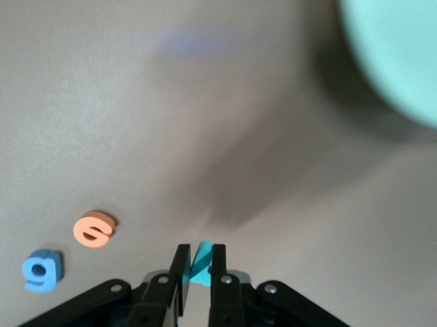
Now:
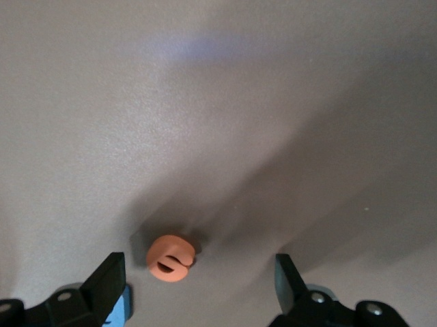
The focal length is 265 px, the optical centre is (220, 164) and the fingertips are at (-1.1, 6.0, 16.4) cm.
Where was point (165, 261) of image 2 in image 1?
[89, 231]
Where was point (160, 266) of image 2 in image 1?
[85, 235]
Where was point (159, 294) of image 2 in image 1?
[86, 258]
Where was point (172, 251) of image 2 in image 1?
[95, 223]
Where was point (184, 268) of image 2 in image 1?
[105, 236]
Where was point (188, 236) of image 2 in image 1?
[109, 212]
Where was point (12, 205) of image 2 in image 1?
out of view
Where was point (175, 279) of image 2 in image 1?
[98, 245]
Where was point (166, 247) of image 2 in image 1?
[91, 220]
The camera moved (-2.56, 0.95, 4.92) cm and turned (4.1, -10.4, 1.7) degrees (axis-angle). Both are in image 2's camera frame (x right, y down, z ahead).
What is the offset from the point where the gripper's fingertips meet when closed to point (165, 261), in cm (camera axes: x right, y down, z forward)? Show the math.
In image 1: (89, 231)
Lens distortion: small
With the camera's turn undone = (89, 231) rotated by (-4.1, 10.4, -1.7) degrees = (145, 249)
Shift in x = 145 - 165 = -20 px
Pixels from centre = 145 - 220 = -75 px
Depth = (focal length * move right - pixels from centre * move ahead) / shift = (265 * (-2.56) - (-75) * 4.92) / (-20) = (-678.4 - (-369)) / (-20) = -309.4 / (-20) = 15.5 cm
Right of the camera = (x - centre x) * depth / focal length = (165 - 220) * 15.5 / 265 = -3.2 cm
Down from the camera = (y - centre y) * depth / focal length = (261 - 164) * 15.5 / 265 = 5.7 cm
From the fingertips = (right, down, depth) - fingertips = (-3.2, 5.7, 15.5) - (-1.1, 6.0, 16.4) = (-2.1, -0.3, -0.9) cm
Between the fingers? maybe
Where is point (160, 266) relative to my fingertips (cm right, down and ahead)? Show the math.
In image 1: (85, 235)
Lens distortion: small
With the camera's turn undone = (85, 235) rotated by (-4.1, 10.4, -1.7) degrees = (141, 253)
Shift in x = 141 - 160 = -19 px
Pixels from centre = 141 - 220 = -79 px
Depth = (focal length * move right - pixels from centre * move ahead) / shift = (265 * (-2.56) - (-79) * 4.92) / (-19) = (-678.4 - (-388.68)) / (-19) = -289.72 / (-19) = 15.2 cm
Right of the camera = (x - centre x) * depth / focal length = (160 - 220) * 15.2 / 265 = -3.4 cm
Down from the camera = (y - centre y) * depth / focal length = (266 - 164) * 15.2 / 265 = 5.9 cm
From the fingertips = (right, down, depth) - fingertips = (-3.4, 5.9, 15.2) - (-1.1, 6.0, 16.4) = (-2.3, -0.1, -1.2) cm
Between the fingers? maybe
